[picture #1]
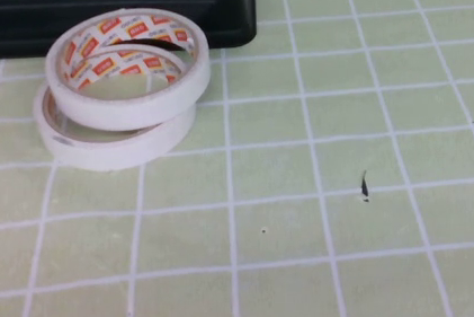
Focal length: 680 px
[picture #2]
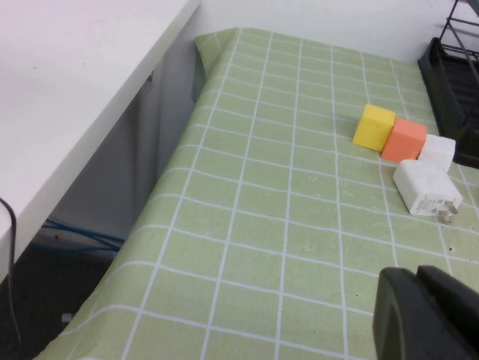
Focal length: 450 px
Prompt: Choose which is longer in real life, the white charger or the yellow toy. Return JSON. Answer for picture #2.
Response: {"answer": "white charger"}

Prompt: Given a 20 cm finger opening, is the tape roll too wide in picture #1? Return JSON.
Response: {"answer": false}

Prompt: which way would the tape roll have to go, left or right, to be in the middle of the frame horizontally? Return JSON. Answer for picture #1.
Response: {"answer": "right"}

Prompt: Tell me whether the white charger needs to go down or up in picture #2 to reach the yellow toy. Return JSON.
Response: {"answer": "up"}

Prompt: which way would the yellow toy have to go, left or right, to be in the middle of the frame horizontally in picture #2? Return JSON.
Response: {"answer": "left"}

